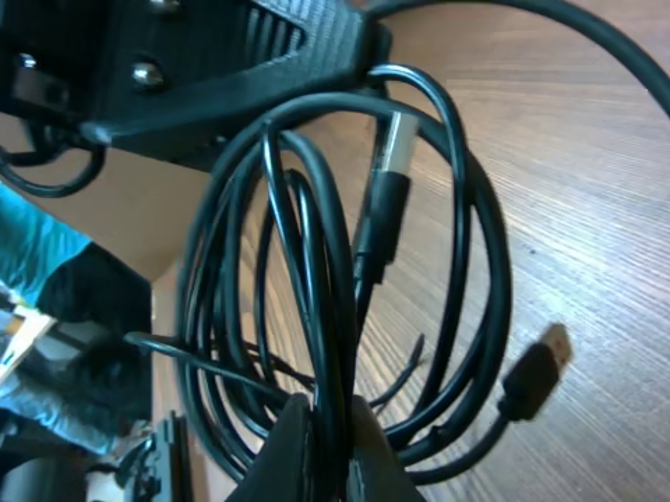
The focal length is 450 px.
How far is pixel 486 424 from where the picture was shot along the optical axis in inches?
10.26

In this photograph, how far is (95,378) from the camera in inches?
81.66

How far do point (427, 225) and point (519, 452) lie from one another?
20.3cm

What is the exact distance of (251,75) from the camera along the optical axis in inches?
4.60

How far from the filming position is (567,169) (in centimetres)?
32.6

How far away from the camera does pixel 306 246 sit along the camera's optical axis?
0.295ft

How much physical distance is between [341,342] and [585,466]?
194 mm

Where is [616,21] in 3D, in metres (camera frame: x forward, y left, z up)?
(0.380, -0.237, 0.194)

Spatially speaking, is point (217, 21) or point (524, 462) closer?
point (217, 21)

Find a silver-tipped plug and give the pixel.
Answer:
[391, 148]

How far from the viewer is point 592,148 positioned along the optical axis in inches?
12.66

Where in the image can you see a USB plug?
(535, 374)

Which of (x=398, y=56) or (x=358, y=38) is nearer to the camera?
(x=358, y=38)

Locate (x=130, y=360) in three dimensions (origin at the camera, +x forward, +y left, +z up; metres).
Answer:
(2.169, 0.989, -0.530)

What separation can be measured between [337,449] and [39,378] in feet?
7.792

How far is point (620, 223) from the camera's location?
275mm

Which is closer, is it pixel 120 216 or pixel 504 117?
pixel 504 117

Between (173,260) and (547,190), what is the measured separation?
2.184 feet

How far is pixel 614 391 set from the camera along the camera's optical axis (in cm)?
22.7
